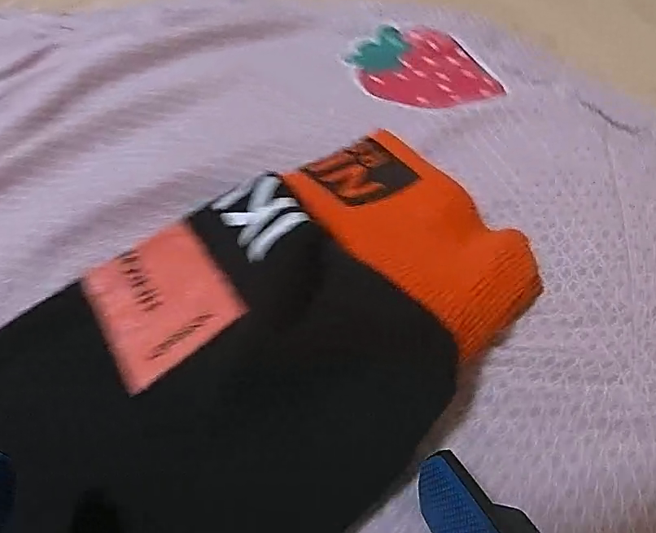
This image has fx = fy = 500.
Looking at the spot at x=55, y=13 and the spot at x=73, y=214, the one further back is the spot at x=55, y=13.
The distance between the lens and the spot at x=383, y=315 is 13.0 cm.
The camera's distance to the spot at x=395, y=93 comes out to 20.6 cm.
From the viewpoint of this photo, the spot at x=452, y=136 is 18.8 cm away.
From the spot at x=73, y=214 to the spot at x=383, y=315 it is 12.4 cm.
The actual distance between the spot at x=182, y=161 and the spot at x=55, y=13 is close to 29.7 cm.
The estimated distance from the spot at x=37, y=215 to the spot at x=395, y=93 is 15.7 cm.
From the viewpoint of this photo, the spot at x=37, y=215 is 17.5 cm away.
